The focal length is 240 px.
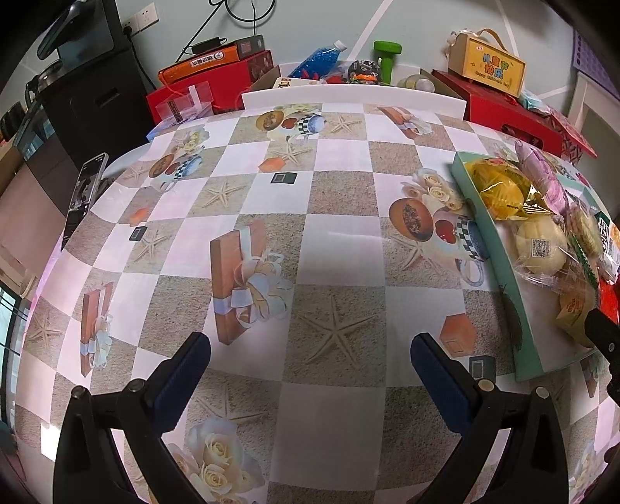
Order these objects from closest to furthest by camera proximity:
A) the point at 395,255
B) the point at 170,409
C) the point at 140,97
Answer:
the point at 170,409 < the point at 395,255 < the point at 140,97

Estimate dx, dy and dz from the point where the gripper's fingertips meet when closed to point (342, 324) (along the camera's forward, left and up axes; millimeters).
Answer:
(16, -21, -1)

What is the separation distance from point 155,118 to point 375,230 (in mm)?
653

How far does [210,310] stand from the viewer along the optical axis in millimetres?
160

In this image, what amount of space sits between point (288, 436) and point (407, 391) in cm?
7.5

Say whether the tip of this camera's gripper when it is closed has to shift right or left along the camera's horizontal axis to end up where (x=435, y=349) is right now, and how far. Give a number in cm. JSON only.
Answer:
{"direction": "right", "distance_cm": 5.4}

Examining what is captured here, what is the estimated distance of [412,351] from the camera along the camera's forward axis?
0.10m

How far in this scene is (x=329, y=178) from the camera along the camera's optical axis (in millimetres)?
223

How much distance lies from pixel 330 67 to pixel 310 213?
52.3cm

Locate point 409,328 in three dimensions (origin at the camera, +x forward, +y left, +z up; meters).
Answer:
(0.139, -0.064, -0.039)

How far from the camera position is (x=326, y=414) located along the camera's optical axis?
118mm

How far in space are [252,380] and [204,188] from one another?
206 millimetres

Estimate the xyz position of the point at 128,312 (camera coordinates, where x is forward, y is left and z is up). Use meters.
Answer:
(0.165, 0.160, -0.041)

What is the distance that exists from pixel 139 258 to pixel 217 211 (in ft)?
0.31

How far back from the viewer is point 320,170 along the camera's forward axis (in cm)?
23.2

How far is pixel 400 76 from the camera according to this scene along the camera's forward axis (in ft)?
1.53

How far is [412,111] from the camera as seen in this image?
287 mm

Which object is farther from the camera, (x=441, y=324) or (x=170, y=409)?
(x=441, y=324)

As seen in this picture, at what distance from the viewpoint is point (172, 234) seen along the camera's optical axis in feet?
0.67

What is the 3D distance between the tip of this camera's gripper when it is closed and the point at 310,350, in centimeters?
1.9

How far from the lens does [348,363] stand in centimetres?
13.3

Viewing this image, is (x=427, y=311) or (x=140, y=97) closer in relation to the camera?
(x=427, y=311)

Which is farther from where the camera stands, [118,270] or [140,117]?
[140,117]

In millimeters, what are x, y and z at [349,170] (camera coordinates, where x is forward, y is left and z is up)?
(228, -42, 99)

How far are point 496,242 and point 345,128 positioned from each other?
0.23 meters

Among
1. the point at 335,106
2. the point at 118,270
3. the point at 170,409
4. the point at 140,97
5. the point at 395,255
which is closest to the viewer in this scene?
the point at 170,409

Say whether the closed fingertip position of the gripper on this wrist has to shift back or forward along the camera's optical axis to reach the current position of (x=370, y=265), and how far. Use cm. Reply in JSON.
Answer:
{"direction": "forward", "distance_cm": 3.6}
